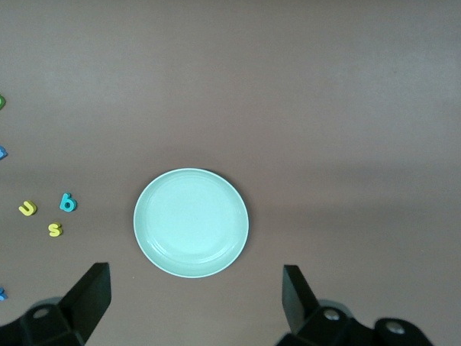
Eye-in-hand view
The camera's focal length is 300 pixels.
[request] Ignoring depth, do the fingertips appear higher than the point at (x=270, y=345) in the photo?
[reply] Yep
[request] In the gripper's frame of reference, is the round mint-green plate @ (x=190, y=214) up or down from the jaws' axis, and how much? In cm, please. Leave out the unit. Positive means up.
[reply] -7.0
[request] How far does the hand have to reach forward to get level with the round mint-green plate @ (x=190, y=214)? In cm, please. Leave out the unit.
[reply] 35.4
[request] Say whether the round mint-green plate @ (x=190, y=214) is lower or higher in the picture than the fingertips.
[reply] Higher
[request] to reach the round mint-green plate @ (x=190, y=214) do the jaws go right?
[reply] Nope
